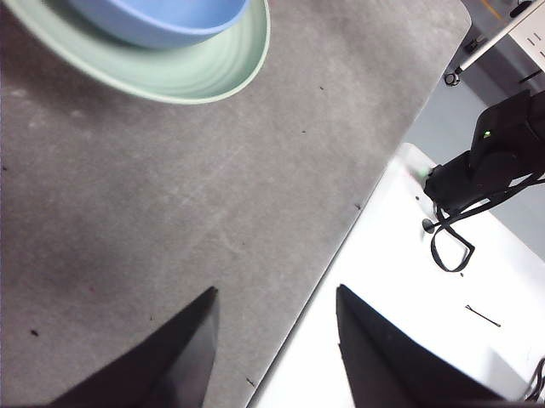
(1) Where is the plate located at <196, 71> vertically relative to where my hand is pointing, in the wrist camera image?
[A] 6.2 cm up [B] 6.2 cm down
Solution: [A] 6.2 cm up
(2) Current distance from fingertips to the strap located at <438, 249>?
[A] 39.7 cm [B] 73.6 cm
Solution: [A] 39.7 cm
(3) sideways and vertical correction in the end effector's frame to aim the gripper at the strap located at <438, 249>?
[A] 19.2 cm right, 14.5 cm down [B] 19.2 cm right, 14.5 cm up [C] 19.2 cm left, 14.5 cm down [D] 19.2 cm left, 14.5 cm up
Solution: [A] 19.2 cm right, 14.5 cm down
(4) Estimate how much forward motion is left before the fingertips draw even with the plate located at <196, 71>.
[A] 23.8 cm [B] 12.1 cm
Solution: [A] 23.8 cm
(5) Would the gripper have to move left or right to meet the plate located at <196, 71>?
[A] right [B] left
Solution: [B] left
